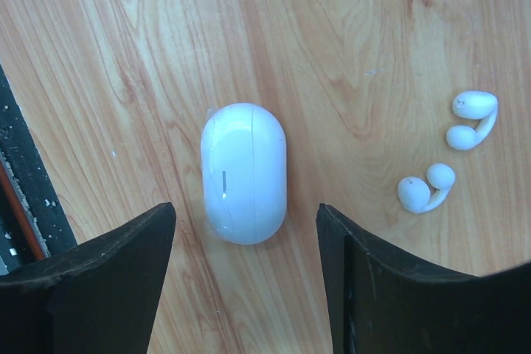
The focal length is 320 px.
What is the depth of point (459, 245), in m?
0.171
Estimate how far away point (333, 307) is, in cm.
11.3
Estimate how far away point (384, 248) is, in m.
0.089
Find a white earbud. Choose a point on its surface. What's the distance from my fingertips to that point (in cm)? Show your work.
Where the fingertips would meet: pixel (241, 213), depth: about 14.9 cm
White earbud: pixel (475, 103), depth: about 14.2 cm
Forward = object depth - fingertip depth = 14.2 - 14.9 = -0.7 cm
Right of the fingertips: about 10.6 cm
Down from the fingertips: about -5.0 cm
Total distance = sqrt(forward^2 + right^2 + down^2) = sqrt((-0.7)^2 + 10.6^2 + (-5.0)^2) = 11.7 cm
